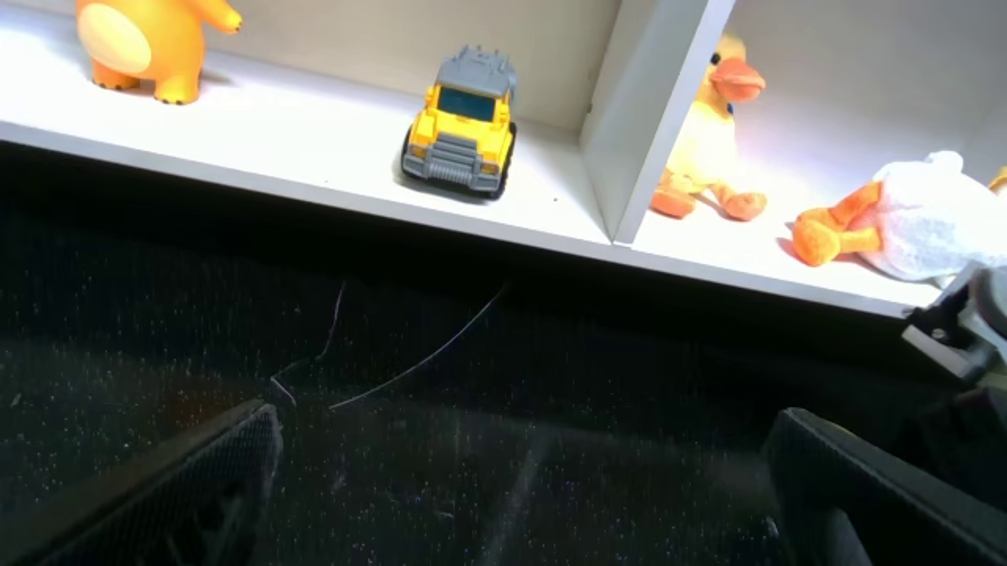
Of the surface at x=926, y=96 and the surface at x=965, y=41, the surface at x=965, y=41 is higher.
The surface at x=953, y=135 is 7.7 cm above the shelf.
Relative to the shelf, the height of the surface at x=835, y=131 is 6.0 cm.
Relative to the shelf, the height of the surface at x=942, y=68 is 12.0 cm.
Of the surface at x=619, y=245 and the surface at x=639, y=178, the surface at x=639, y=178 is higher.
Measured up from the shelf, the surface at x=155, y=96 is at 0.0 cm.
